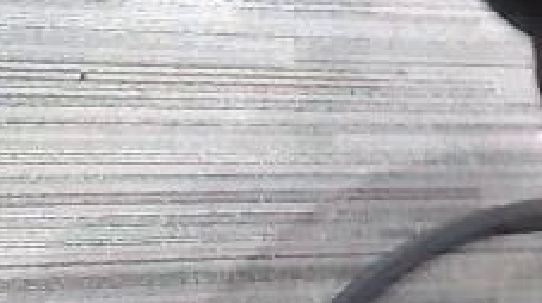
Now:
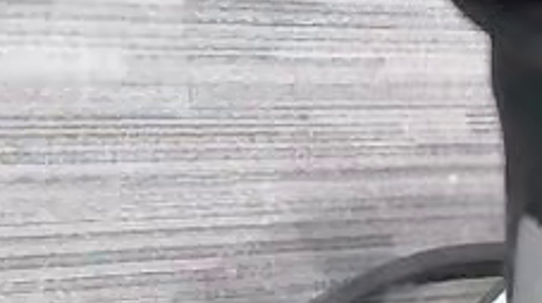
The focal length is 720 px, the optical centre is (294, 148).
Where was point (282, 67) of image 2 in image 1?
[383, 23]
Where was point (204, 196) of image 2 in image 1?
[308, 144]
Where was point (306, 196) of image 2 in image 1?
[402, 148]
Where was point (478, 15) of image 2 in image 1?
on the gripper
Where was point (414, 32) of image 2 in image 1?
out of view
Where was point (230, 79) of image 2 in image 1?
[334, 34]
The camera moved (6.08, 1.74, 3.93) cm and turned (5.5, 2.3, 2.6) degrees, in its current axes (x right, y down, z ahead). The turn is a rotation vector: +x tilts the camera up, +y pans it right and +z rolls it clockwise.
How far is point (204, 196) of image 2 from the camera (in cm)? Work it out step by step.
Match in image 1: (308, 144)
Lens distortion: small
With the camera's turn undone = (308, 144) rotated by (-5.5, -2.3, -2.6) degrees = (280, 213)
Disparity in x = 280 - 204 = 76 px
Pixels from centre = 280 - 294 = -14 px
Depth = (focal length * move right - pixels from centre * move ahead) / disparity = (720 * 6.08 - (-14) * 3.93) / 76 = (4377.6 - (-55.02)) / 76 = 4432.62 / 76 = 58.3 cm
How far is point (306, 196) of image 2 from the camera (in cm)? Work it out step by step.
Match in image 1: (402, 148)
Lens distortion: small
With the camera's turn undone = (402, 148) rotated by (-5.5, -2.3, -2.6) degrees = (374, 213)
Disparity in x = 374 - 306 = 68 px
Pixels from centre = 374 - 294 = 80 px
Depth = (focal length * move right - pixels from centre * move ahead) / disparity = (720 * 6.08 - 80 * 3.93) / 68 = (4377.6 - 314.4) / 68 = 4063.2 / 68 = 59.8 cm
